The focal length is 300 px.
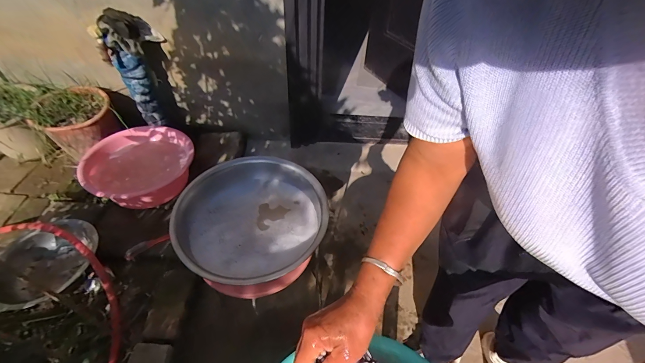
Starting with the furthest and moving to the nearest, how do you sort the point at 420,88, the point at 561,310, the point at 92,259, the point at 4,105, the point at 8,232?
the point at 4,105, the point at 8,232, the point at 92,259, the point at 561,310, the point at 420,88

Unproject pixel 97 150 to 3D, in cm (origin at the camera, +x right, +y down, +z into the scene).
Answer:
(-100.9, -13.9, 132.4)

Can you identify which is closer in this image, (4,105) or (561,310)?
(561,310)

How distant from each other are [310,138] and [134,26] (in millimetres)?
890

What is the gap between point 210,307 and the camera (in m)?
1.02

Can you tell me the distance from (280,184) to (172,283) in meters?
0.56

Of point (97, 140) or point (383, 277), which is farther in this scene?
point (97, 140)

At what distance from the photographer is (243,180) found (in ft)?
2.69

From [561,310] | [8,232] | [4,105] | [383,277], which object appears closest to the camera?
[383,277]

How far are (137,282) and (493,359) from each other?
1.23 m

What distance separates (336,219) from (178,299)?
68.3 centimetres

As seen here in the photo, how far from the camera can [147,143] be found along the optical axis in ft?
4.73

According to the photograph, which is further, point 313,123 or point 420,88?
point 313,123

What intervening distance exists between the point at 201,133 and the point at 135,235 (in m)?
0.60

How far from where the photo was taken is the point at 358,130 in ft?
5.41

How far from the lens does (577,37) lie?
171mm

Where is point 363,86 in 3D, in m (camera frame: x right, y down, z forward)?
(0.279, -0.653, 2.032)

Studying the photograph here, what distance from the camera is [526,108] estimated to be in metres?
0.22

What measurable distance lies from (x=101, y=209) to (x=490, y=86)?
1.51 meters

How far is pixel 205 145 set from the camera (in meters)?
1.56

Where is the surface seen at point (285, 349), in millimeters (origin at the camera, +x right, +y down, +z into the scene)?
(-123, 564, 994)

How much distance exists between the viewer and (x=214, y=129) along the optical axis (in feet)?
5.16

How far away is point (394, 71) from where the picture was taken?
6.225 ft
